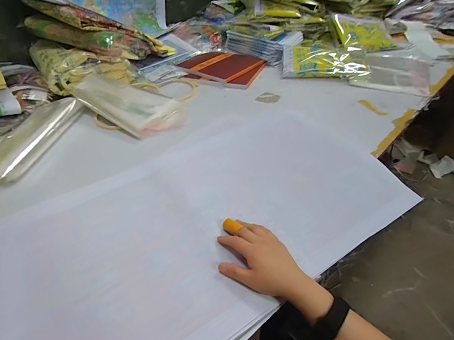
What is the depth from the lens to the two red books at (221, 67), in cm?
109.4
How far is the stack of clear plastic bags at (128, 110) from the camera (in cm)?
84.7
